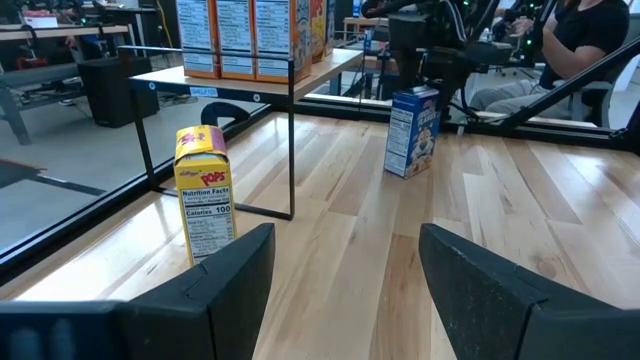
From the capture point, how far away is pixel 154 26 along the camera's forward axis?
11.754 ft

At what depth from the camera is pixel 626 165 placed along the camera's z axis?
1.805 feet

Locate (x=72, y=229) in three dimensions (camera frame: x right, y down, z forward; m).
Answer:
(-0.270, 0.050, 0.346)

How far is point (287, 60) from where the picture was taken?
0.307 m

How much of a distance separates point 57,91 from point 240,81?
4.179 metres

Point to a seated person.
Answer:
[586,39]

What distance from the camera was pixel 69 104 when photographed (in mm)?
3566

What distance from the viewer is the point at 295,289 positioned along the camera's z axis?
0.959ft

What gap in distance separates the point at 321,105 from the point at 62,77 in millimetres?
3483

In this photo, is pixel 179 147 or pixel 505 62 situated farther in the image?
pixel 505 62

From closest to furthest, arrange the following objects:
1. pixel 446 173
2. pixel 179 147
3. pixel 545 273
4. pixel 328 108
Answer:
pixel 179 147 < pixel 545 273 < pixel 446 173 < pixel 328 108

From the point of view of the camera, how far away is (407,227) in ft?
1.242

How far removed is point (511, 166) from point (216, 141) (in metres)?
0.485

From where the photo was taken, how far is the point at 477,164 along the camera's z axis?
0.541 meters

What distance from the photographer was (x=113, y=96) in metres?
2.996

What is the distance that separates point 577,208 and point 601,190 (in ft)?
0.289

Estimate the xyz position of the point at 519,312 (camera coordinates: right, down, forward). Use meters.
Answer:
(0.037, 0.024, 0.060)

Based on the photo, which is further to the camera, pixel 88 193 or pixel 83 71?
pixel 83 71
